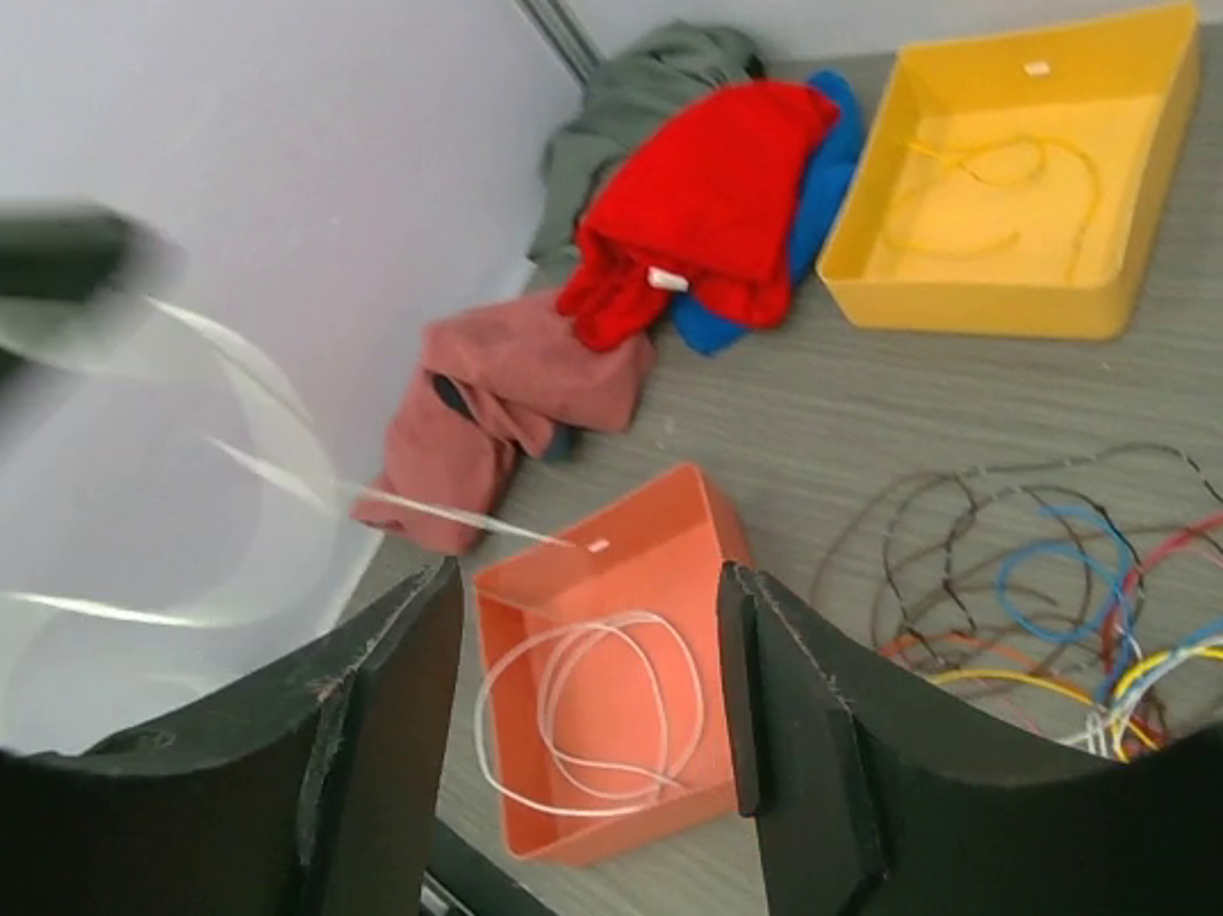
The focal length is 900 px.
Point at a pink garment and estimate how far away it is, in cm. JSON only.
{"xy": [515, 358], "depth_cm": 68.1}
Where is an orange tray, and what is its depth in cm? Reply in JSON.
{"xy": [672, 534], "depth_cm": 62.7}
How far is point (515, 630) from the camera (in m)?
0.652
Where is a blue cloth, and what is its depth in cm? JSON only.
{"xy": [702, 329], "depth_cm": 68.4}
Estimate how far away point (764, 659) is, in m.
0.122
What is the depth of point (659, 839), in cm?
54.0
